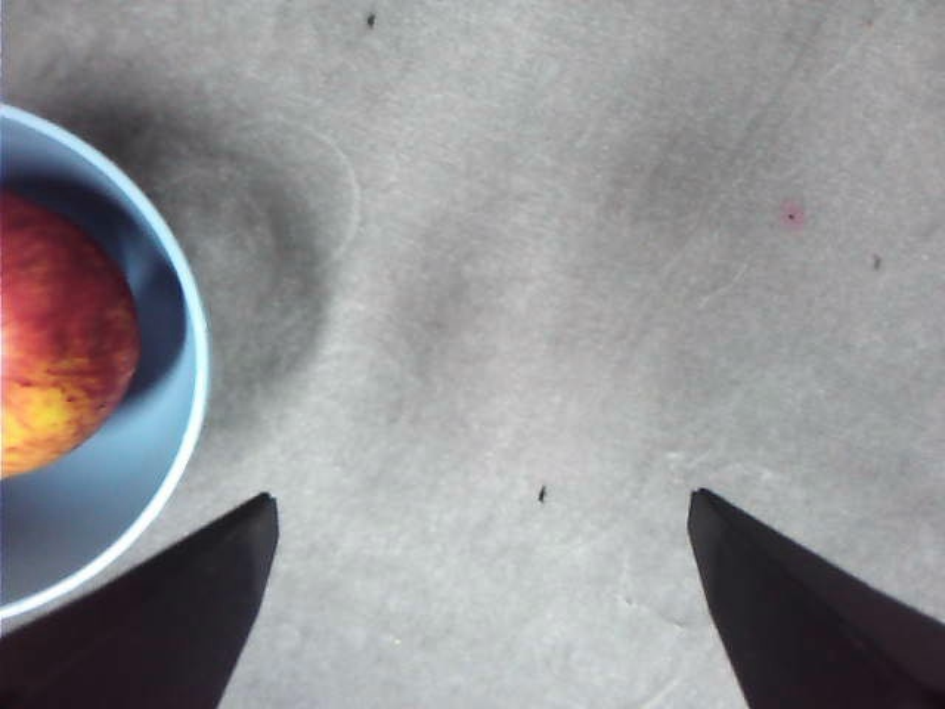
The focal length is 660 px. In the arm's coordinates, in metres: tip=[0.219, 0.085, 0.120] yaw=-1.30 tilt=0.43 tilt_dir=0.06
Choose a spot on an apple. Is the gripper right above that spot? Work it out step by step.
Apple: pixel (70, 350)
Spot straight below the gripper: (456, 455)
Gap right in the image ≈ -0.091 m
Gap up in the image ≈ 0.030 m
Image right, in the arm's axes = (cos(yaw), sin(yaw)) = (cos(-1.30), sin(-1.30)) = (0.267, -0.964)
Image up, in the arm's axes = (-sin(yaw), cos(yaw)) = (0.964, 0.267)
Move = gap right * image right + gap up * image up = -0.091 * (0.267, -0.964) + 0.030 * (0.964, 0.267) = (0.005, 0.096) m
New position = tip + move = (0.219, 0.085) + (0.005, 0.096) = (0.224, 0.181) m
Distance to move = sqrt(0.005^2 + 0.096^2) = 0.096 m
Lined up (within 0.02 m)? 0.096 >= 0.02, so no
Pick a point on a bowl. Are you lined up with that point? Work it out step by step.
Bowl: pixel (74, 513)
Spot straight below the gripper: (456, 455)
Gap right in the image ≈ -0.106 m
Gap up in the image ≈ -0.012 m
Image right, in the arm's axes = (cos(yaw), sin(yaw)) = (cos(-1.30), sin(-1.30)) = (0.267, -0.964)
Image up, in the arm's axes = (-sin(yaw), cos(yaw)) = (0.964, 0.267)
Move = gap right * image right + gap up * image up = -0.106 * (0.267, -0.964) + (-0.012) * (0.964, 0.267) = (-0.040, 0.099) m
New position = tip + move = (0.219, 0.085) + (-0.040, 0.099) = (0.179, 0.184) m
Distance to move = sqrt((-0.040)^2 + 0.099^2) = 0.107 m
Lined up (within 0.02 m)? 0.107 >= 0.02, so no
